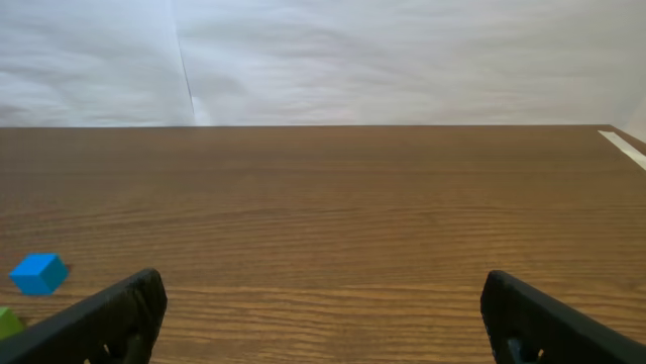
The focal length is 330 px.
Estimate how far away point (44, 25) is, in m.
0.54
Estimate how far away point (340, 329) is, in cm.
27.4
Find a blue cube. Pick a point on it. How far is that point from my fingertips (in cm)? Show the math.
Where the fingertips would meet: at (322, 287), depth ≈ 9.9 cm
Blue cube: at (38, 274), depth ≈ 29.4 cm
Forward = object depth - fingertip depth = 29.4 - 9.9 = 19.5 cm
Right of the fingertips ≈ -25.4 cm
Down from the fingertips ≈ 4.9 cm
Total distance = √(forward² + right² + down²) = √(19.5² + (-25.4)² + 4.9²) = 32.4 cm
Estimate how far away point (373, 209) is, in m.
0.41
